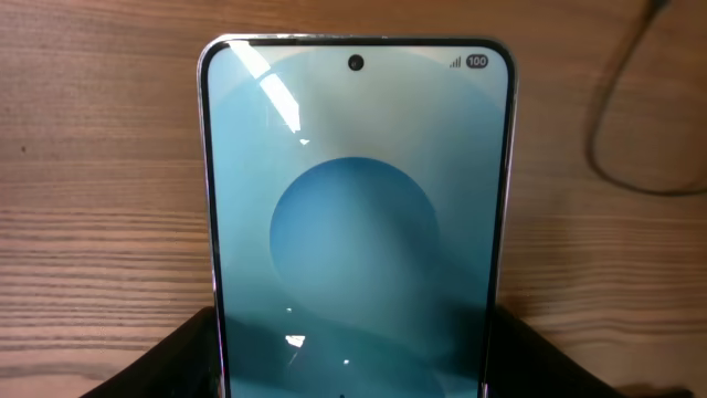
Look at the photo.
In image space, the end effector points at the phone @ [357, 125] after moving up.
In the gripper's forward direction, the gap from the tips to the phone measures 1.2cm.
